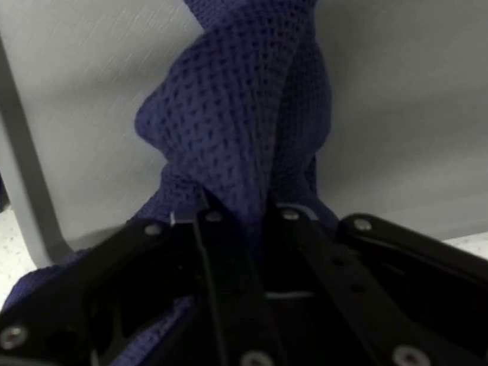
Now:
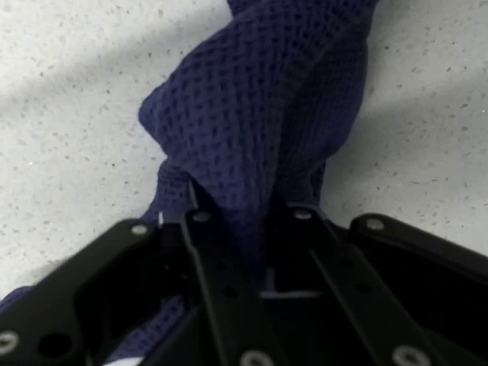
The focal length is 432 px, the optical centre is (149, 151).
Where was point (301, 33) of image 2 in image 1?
moved
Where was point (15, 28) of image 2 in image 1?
out of view
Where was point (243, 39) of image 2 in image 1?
moved
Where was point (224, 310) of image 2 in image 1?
on the gripper
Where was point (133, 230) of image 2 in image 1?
on the gripper
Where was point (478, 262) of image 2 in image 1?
on the gripper
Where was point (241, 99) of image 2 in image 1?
moved
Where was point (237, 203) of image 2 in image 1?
moved
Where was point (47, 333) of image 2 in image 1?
on the gripper
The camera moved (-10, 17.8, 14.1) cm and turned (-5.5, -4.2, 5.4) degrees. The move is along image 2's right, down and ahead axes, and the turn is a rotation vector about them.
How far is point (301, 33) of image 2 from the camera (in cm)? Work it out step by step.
Same point in image 1: it moved, so can't triangulate
Depth ≈ 13.8 cm
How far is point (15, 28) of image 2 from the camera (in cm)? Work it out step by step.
Same point in image 1: out of view, so can't triangulate
Depth ≈ 19.8 cm
